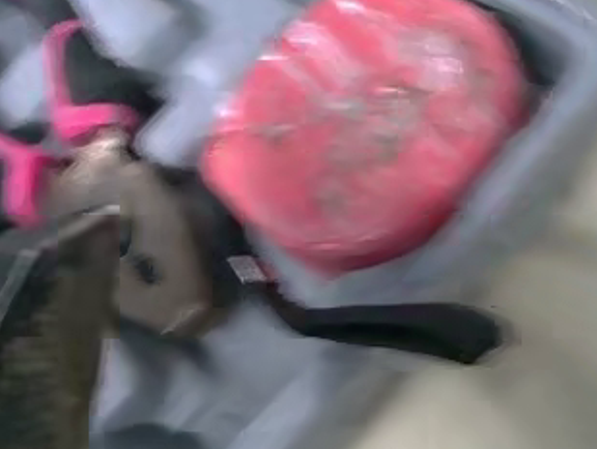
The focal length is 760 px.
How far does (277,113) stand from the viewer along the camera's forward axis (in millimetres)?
145

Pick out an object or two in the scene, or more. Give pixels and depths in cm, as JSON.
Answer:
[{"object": "pink tape measure", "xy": [366, 138], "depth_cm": 13.1}, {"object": "tool case", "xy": [568, 78], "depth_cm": 11.8}]

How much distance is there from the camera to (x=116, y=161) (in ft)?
0.542

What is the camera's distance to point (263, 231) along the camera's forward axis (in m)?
0.135

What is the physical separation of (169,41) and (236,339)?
8.0 cm

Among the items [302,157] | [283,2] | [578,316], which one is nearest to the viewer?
[578,316]

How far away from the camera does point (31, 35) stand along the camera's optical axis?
0.217 meters

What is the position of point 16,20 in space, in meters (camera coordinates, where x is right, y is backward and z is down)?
(-0.084, -0.223, -0.061)

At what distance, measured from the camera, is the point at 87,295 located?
8.7cm

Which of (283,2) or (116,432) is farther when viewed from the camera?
(283,2)

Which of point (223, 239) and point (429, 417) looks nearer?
point (429, 417)

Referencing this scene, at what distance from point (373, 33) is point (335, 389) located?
0.065 m

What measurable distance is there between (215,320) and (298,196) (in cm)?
2.9

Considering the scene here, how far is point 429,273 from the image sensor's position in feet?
0.393

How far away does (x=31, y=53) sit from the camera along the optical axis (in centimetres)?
21.0

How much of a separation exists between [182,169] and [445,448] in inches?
3.02

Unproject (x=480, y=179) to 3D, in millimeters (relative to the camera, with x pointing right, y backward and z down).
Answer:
(29, -119, -7)

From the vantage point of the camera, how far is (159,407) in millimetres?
138
